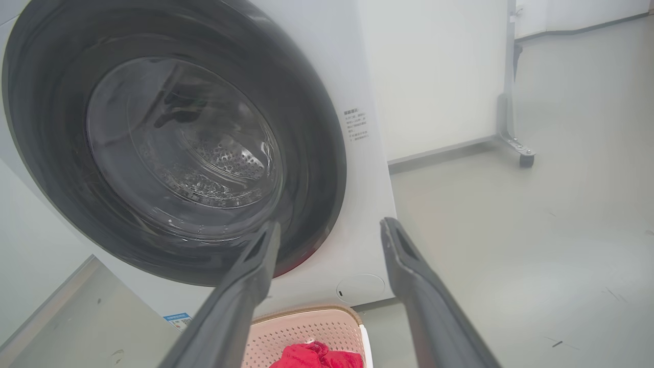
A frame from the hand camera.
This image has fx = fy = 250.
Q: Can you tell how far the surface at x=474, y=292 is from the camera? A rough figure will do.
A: It's 54 cm away.
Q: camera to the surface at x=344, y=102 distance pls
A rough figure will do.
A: That's 33 cm.
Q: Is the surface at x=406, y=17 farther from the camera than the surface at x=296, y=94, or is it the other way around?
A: I'd go with the surface at x=406, y=17.
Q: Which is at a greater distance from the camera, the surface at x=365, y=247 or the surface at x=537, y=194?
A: The surface at x=537, y=194 is further away.
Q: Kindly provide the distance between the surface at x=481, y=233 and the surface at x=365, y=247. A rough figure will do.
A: Looks like 38 cm.
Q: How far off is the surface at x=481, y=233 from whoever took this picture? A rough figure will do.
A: It's about 65 cm away.
